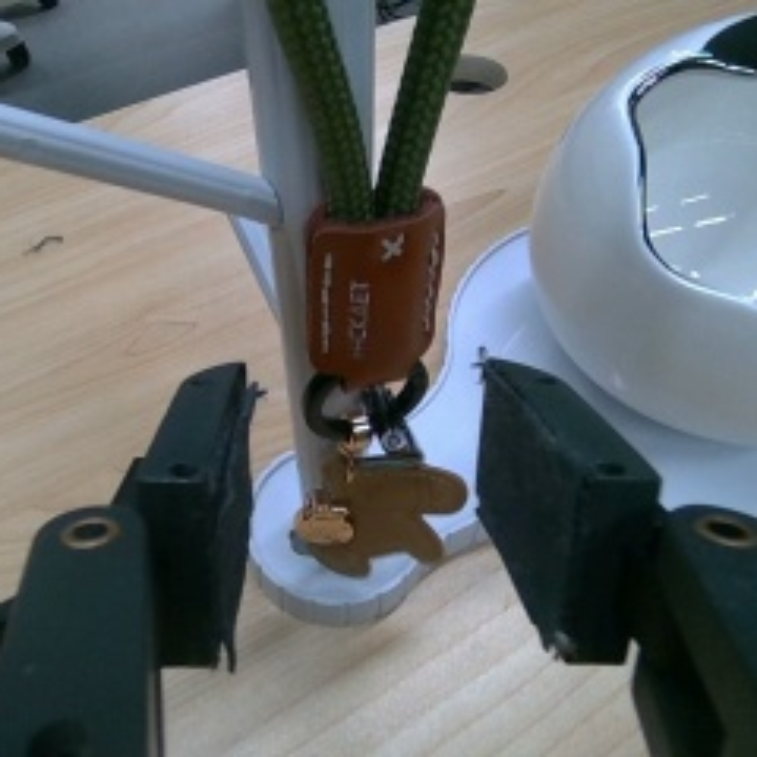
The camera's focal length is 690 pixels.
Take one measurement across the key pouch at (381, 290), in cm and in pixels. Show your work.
Actual size ≈ 2.4 cm
Opposite edges: (307, 290), (436, 290)
Size in pixels = 436 - 307 = 129 px
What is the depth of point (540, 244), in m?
0.222
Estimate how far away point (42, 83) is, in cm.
157.9
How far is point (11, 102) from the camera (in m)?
1.539
